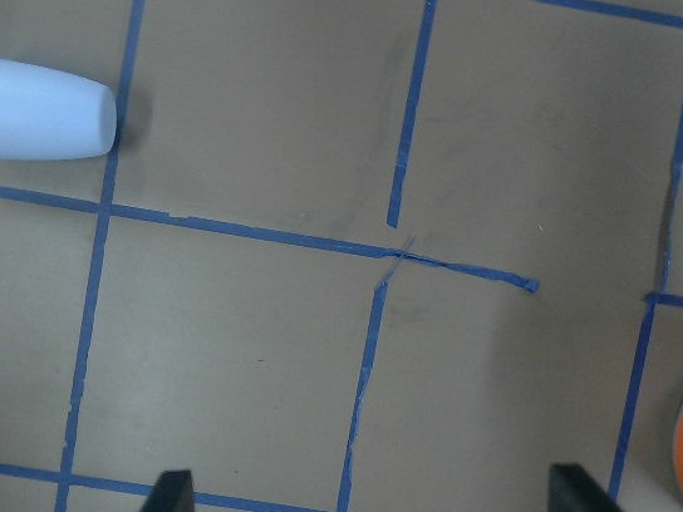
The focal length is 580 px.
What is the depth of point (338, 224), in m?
0.506
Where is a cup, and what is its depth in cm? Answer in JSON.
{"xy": [8, 111], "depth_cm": 42.5}
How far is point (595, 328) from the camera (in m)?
0.517
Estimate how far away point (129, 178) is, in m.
0.499
